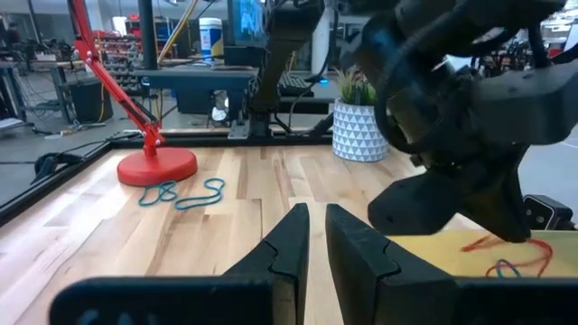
**The spot at pixel (21, 304) — depth?
A. 5 inches
B. 11 inches**
B

**which is nearer, the spot at pixel (20, 78) or the spot at pixel (456, 281)
A. the spot at pixel (20, 78)
B. the spot at pixel (456, 281)**
B

**Estimate how far the spot at pixel (256, 301) lies from the spot at pixel (274, 199) in the physical scene.
A. 36 inches
B. 17 inches**
B

